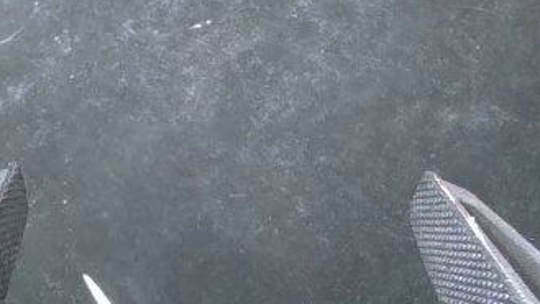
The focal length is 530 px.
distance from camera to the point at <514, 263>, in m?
0.109 m.

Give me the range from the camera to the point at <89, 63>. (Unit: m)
0.290 m.

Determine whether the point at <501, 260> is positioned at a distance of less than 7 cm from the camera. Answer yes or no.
No.

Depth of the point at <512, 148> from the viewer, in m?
0.236 m.

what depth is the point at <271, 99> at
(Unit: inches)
10.3 in.

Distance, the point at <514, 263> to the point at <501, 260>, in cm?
0.5 cm.

